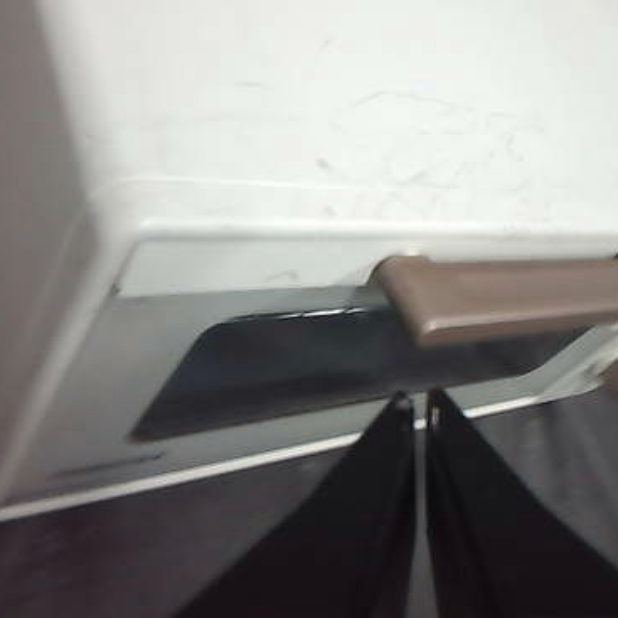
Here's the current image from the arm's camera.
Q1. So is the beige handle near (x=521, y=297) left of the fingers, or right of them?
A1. right

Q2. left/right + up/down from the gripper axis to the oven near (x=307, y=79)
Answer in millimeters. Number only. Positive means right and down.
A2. -35, -33

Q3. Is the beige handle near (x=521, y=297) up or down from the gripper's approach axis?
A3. down

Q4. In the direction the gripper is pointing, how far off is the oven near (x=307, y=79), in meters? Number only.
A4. 0.118

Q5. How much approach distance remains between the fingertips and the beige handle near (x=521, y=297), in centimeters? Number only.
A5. 10.9

